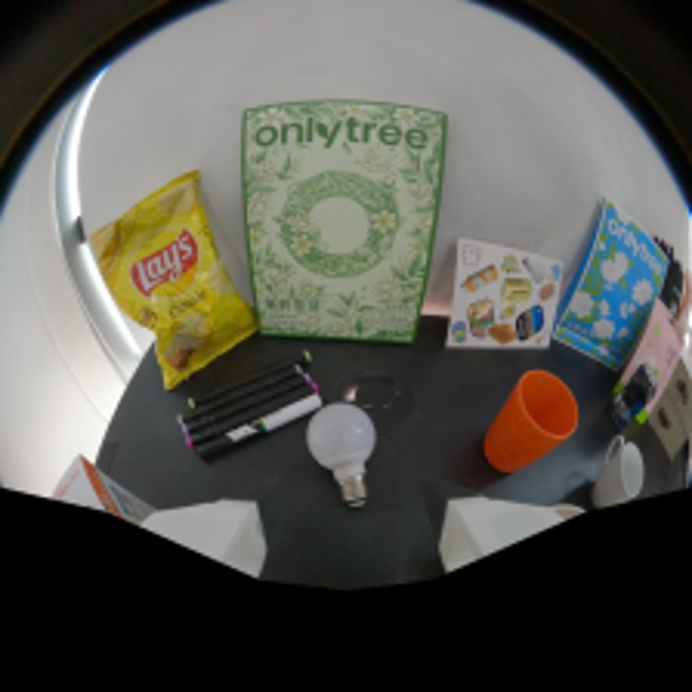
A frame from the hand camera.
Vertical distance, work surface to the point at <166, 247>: 15 centimetres
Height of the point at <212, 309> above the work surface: 8 centimetres
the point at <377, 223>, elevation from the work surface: 16 centimetres
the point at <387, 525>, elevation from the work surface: 0 centimetres
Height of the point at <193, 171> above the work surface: 23 centimetres
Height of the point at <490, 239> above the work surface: 14 centimetres
